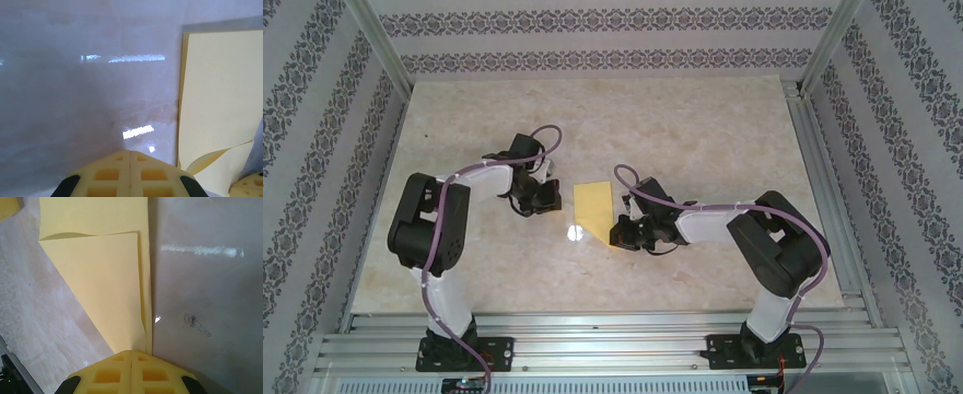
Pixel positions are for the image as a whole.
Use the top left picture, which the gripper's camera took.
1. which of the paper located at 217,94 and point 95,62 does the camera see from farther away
paper located at 217,94
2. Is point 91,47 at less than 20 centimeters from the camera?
yes
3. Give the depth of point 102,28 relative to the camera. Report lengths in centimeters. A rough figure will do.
7
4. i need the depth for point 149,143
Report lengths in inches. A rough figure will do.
4
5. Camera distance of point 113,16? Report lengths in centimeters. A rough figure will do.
7
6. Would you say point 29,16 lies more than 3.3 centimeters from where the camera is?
yes
